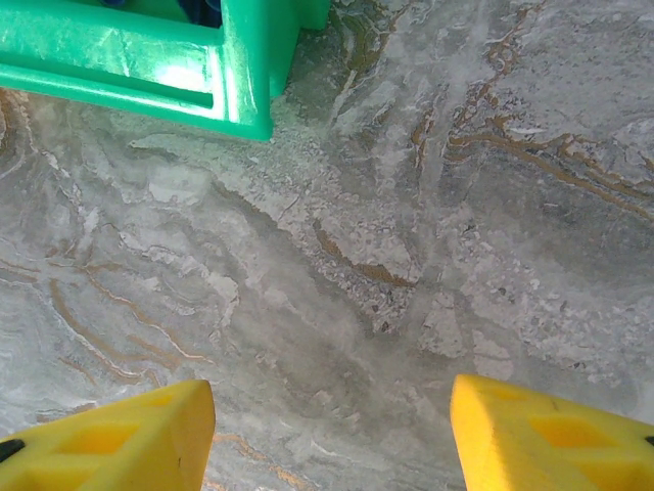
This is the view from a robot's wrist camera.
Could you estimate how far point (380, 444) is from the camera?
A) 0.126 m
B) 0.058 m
A

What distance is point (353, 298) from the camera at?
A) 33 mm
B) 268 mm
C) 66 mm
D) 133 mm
D

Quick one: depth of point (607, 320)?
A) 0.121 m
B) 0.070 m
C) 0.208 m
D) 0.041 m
A

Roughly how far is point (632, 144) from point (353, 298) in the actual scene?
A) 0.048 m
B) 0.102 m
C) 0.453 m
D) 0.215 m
B

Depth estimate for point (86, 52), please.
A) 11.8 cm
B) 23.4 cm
A

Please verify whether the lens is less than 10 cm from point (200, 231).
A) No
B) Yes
A

